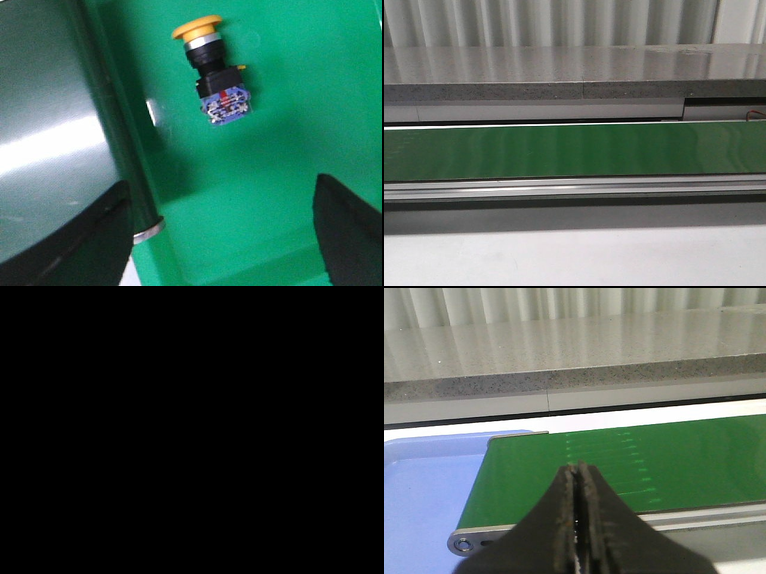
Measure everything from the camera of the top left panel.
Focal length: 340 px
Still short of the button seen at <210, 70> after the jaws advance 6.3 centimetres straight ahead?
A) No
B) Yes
B) Yes
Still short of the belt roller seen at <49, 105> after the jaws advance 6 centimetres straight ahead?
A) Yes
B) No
A) Yes
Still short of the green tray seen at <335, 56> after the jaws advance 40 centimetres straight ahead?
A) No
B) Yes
A) No
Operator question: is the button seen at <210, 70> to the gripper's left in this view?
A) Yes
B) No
A) Yes
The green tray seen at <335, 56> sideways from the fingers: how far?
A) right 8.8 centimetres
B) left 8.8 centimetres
A) right 8.8 centimetres
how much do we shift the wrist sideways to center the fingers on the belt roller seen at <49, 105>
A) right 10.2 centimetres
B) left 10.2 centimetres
B) left 10.2 centimetres
